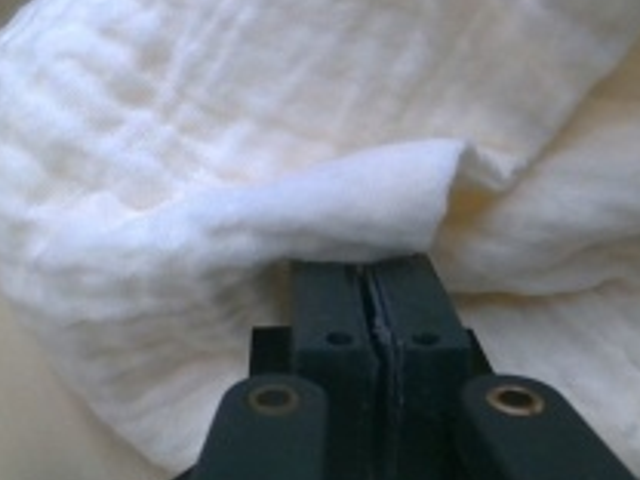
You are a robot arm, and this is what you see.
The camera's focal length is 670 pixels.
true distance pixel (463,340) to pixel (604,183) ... 4cm
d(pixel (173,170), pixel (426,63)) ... 4cm
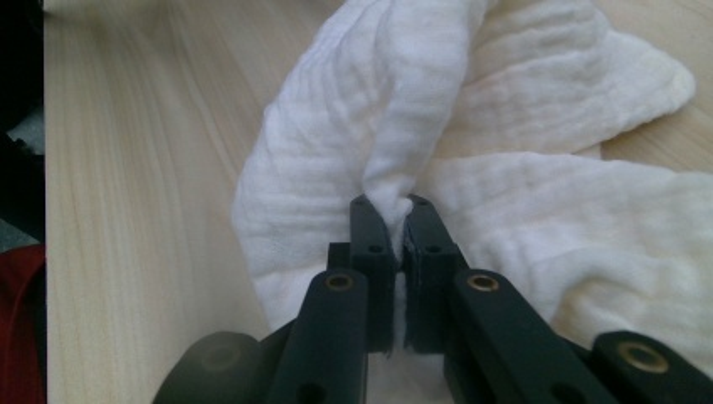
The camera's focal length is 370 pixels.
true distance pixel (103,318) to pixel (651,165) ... 18cm
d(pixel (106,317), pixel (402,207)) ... 11cm
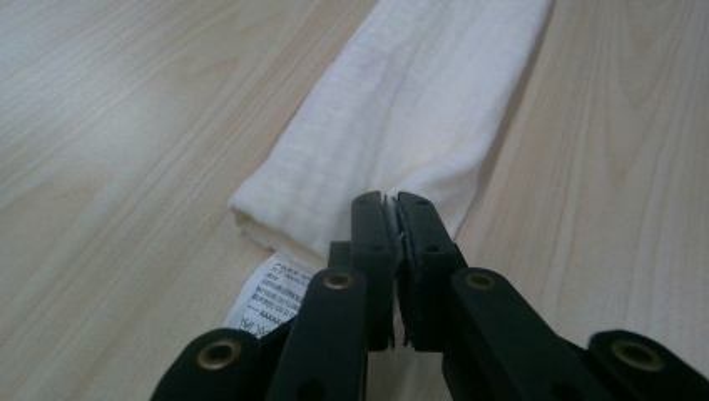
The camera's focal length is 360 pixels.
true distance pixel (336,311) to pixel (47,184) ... 13cm
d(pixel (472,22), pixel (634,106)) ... 8cm
